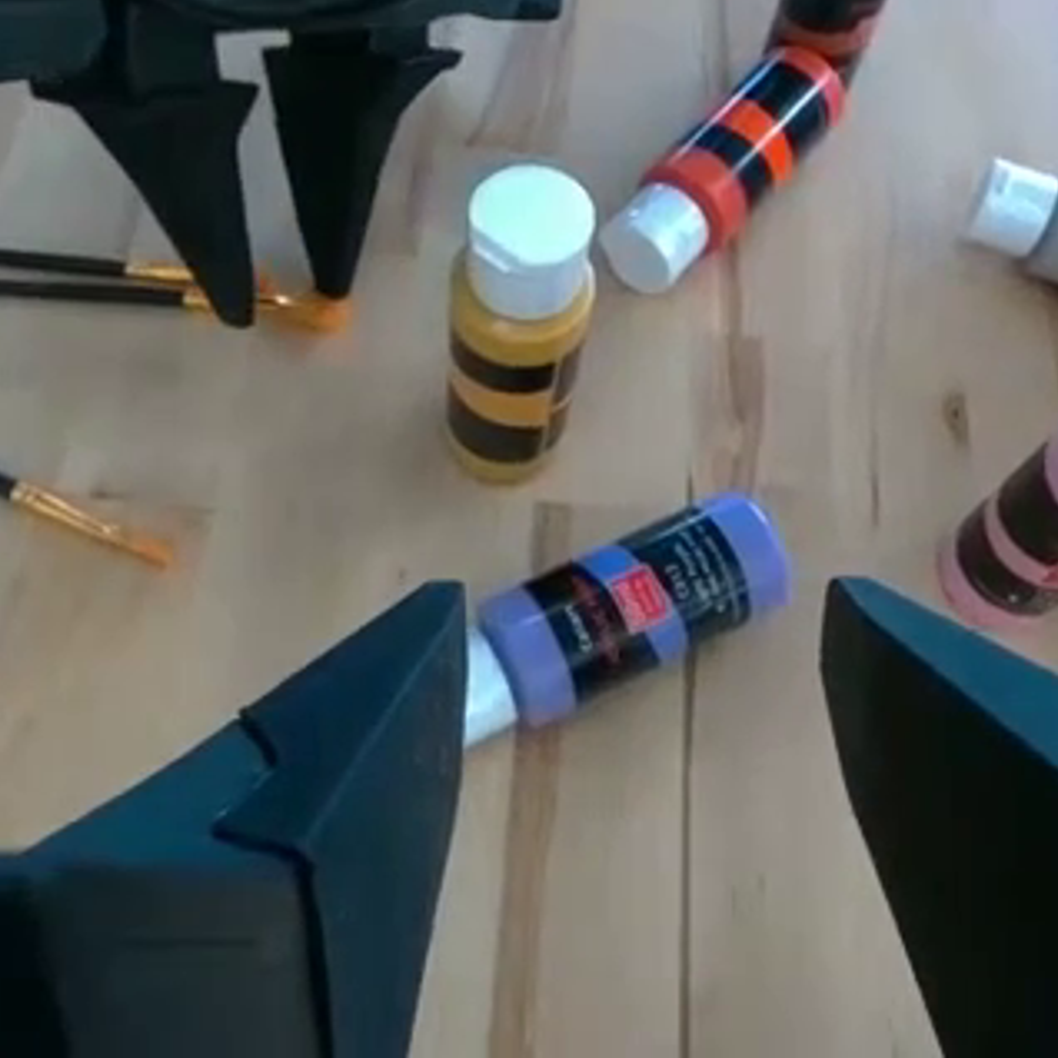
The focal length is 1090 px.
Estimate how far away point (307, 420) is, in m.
0.311
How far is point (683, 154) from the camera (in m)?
0.333
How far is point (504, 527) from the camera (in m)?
0.302
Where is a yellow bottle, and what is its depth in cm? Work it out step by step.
Pixel: (517, 327)
Edges: (451, 319), (588, 326)
Apparent size = √((588 − 451)² + (326 − 319)²) = 137 px
True size ≈ 3.1 cm
Depth = focal length × true size / apparent size = 1090 × 3.1 / 137 = 24.7 cm
